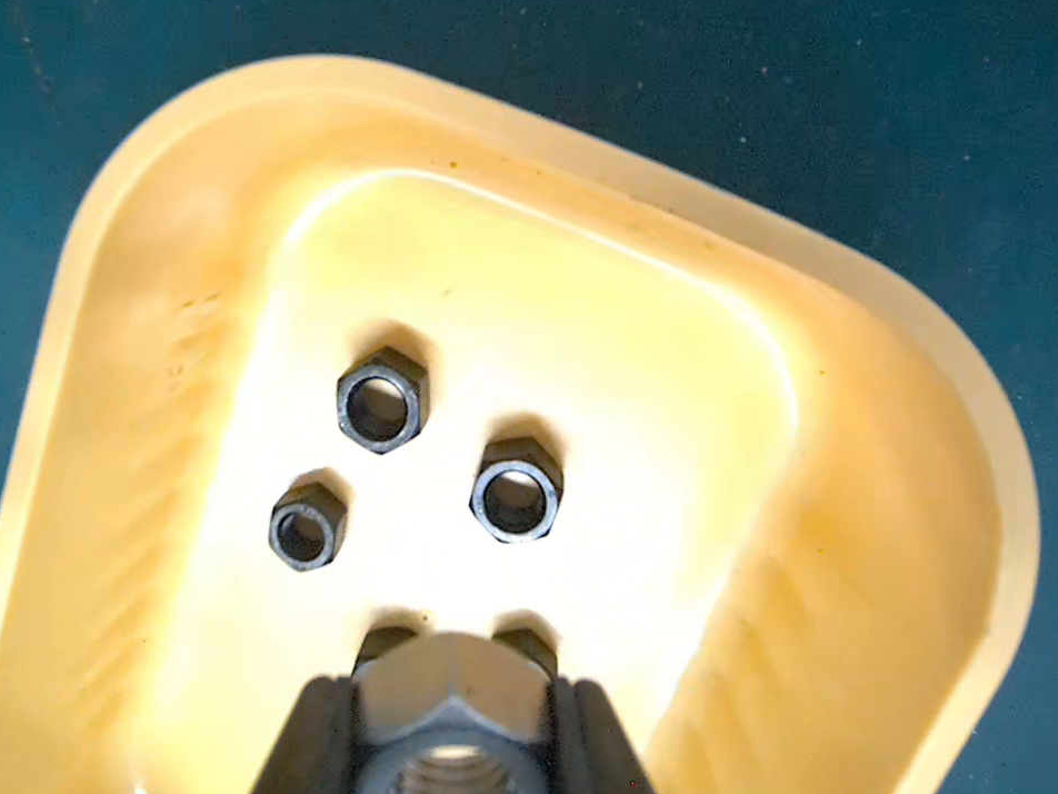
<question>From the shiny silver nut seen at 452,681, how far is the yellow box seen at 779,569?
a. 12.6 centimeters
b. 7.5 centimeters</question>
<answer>a. 12.6 centimeters</answer>
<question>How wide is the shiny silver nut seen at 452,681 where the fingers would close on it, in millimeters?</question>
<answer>10 millimeters</answer>
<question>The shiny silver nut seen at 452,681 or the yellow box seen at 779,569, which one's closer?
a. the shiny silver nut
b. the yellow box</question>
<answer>a. the shiny silver nut</answer>
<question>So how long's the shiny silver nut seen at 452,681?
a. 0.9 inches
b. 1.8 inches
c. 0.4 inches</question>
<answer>a. 0.9 inches</answer>
